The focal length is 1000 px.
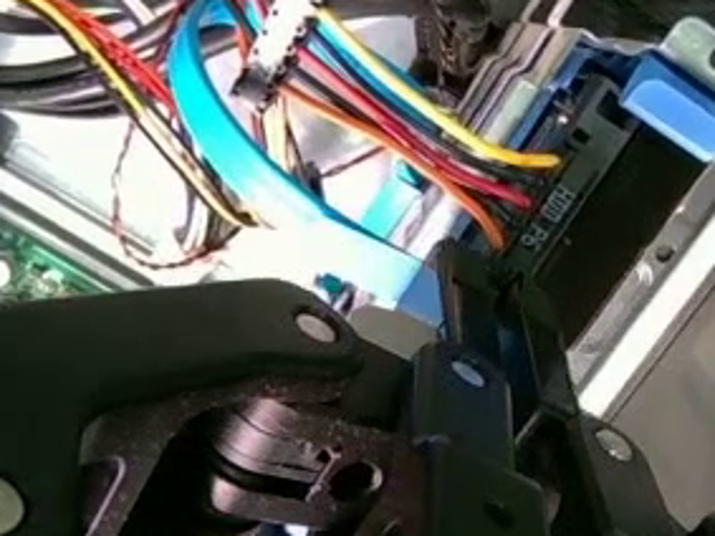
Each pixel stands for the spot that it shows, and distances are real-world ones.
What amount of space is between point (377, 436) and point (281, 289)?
2.1cm

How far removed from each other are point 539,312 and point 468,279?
0.012m

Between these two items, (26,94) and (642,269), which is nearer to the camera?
(642,269)

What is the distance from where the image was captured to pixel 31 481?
75 millimetres

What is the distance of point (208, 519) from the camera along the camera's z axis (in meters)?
0.112

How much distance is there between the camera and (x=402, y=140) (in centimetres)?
15.6

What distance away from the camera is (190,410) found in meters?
0.099

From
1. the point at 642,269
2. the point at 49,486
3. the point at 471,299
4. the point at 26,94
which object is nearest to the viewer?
the point at 49,486

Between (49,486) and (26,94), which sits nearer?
(49,486)

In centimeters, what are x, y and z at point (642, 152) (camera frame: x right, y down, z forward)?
(4.6, -1.8, 16.2)

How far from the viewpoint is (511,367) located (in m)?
0.135

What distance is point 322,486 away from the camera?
4.46 inches

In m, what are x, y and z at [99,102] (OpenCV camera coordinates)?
(-0.067, -0.043, 0.274)

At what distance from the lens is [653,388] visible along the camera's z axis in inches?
12.43

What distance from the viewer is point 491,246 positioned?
167 mm

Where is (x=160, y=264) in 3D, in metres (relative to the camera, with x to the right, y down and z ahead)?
(-0.061, -0.001, 0.318)

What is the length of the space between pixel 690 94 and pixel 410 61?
0.162 m

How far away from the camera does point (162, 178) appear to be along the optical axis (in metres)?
0.321

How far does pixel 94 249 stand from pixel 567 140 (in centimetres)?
20.0

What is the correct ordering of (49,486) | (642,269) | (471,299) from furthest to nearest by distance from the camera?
(642,269)
(471,299)
(49,486)

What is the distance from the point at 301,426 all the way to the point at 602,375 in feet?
0.259
